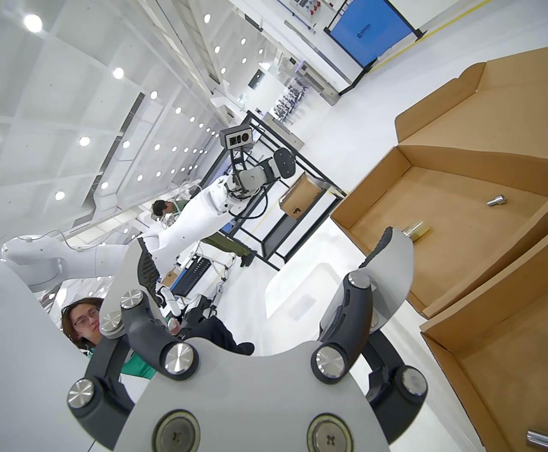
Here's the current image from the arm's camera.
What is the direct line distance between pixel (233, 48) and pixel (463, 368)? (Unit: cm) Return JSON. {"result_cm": 656.0}
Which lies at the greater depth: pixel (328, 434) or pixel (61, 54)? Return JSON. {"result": "pixel (61, 54)"}
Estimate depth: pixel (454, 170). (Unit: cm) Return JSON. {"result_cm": 34.1}
